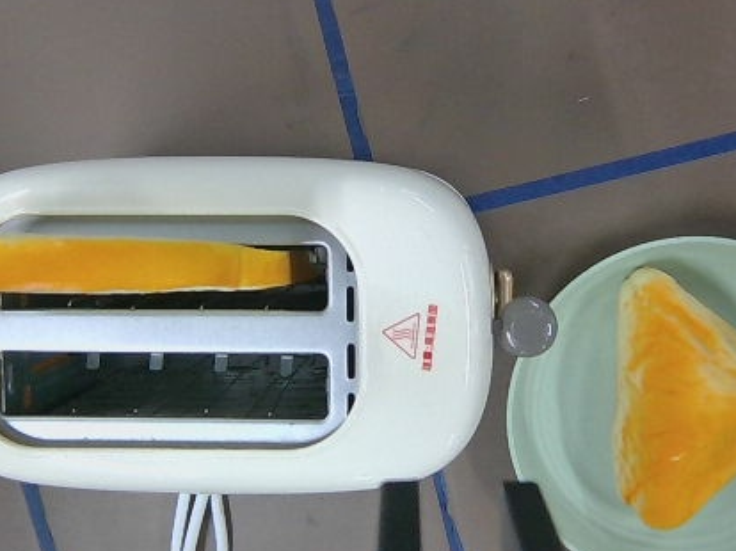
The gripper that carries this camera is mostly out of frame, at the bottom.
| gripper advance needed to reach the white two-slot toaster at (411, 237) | 15 cm. |
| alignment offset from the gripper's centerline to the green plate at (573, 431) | Right 9 cm, down 8 cm. |
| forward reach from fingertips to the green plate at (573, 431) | 31 cm. |
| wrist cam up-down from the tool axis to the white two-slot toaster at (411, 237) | Up 4 cm. |
